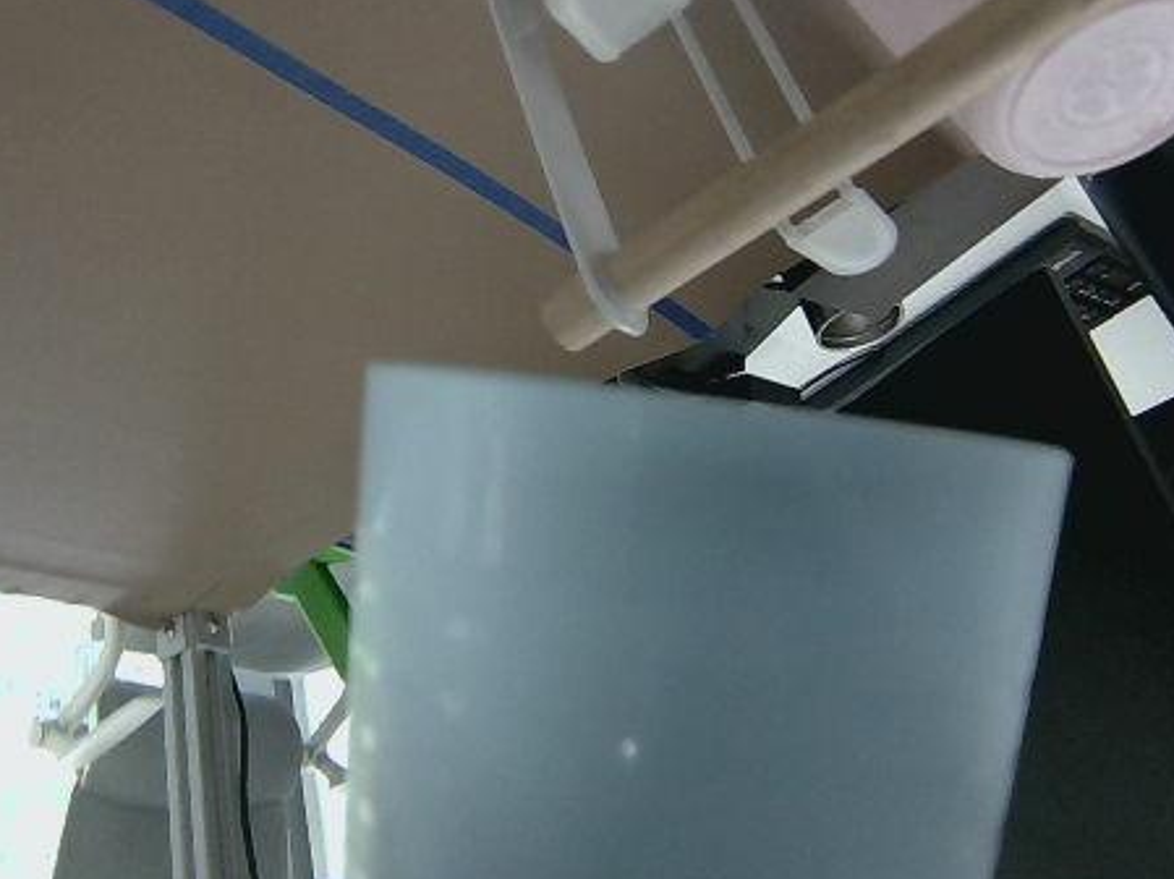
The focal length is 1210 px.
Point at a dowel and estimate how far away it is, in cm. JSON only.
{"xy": [939, 82], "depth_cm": 21.5}
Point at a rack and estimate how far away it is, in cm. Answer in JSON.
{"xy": [615, 1], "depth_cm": 20.4}
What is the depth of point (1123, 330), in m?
0.964
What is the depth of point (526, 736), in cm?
11.3
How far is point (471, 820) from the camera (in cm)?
11.5
